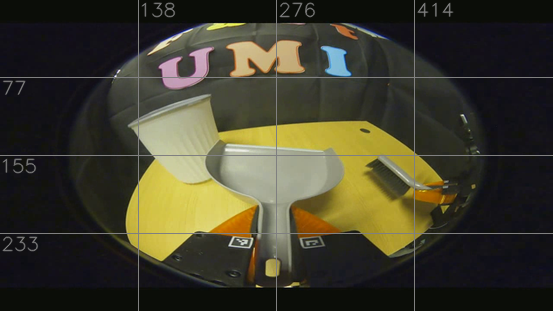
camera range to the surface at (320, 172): 212 mm.
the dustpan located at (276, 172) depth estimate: 211 mm.
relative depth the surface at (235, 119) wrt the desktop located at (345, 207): 385 mm.
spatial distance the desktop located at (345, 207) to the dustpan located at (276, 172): 175 mm.
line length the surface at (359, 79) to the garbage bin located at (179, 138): 868 mm.
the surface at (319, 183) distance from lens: 199 mm.
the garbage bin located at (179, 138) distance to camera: 227 mm.
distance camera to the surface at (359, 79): 524 mm.
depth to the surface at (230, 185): 190 mm.
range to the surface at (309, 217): 109 mm.
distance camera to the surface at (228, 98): 540 mm.
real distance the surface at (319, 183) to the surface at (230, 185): 134 mm.
